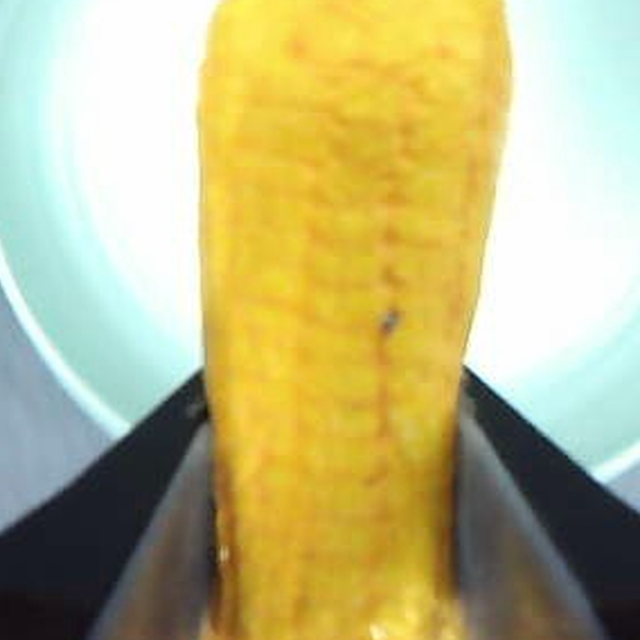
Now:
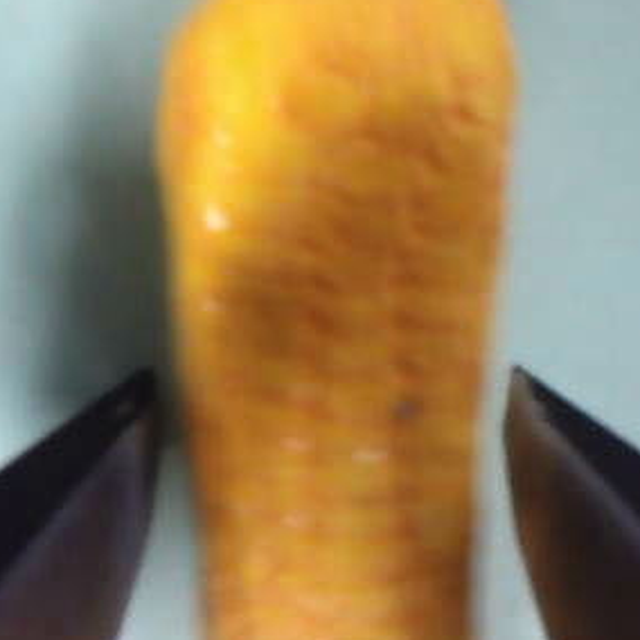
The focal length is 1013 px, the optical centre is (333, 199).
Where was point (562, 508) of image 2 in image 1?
on the gripper
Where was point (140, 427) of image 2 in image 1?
on the gripper
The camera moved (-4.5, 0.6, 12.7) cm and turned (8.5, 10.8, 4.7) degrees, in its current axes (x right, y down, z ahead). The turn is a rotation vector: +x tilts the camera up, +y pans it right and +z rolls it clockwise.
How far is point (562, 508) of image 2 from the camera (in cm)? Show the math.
In image 1: it moves with the camera, so can't triangulate
Estimated depth ≈ 10.8 cm
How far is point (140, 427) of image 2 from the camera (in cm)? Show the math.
In image 1: it moves with the camera, so can't triangulate
Estimated depth ≈ 11.5 cm
